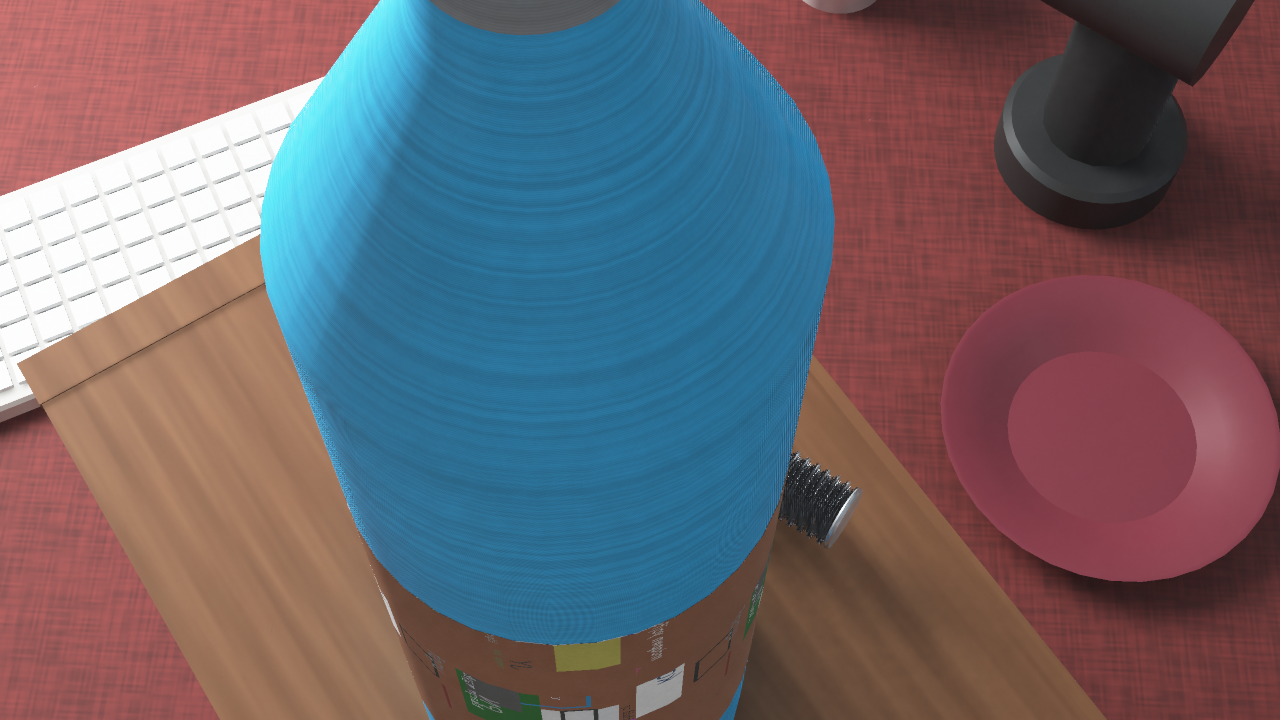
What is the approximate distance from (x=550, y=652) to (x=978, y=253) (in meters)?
0.681

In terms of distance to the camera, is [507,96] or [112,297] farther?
[112,297]

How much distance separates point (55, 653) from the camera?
0.844 metres

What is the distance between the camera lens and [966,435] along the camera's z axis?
34.83 inches

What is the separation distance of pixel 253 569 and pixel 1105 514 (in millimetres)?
530

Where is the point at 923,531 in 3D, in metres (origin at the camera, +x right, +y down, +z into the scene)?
(0.081, 0.049, 0.487)

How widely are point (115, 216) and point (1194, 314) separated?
590mm

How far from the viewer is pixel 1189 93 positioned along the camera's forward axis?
100.5cm

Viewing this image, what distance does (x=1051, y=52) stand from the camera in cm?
101.8

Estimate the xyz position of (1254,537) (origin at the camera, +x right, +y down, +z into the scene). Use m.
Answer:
(0.317, 0.091, 0.877)

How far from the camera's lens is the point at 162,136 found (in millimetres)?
985

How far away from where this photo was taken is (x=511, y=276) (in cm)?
22.2

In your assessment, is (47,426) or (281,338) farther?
(47,426)

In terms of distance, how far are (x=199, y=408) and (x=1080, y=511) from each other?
0.522 metres

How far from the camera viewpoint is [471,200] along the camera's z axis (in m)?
0.217

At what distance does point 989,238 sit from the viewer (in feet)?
3.143

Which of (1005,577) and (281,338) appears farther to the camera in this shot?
(1005,577)
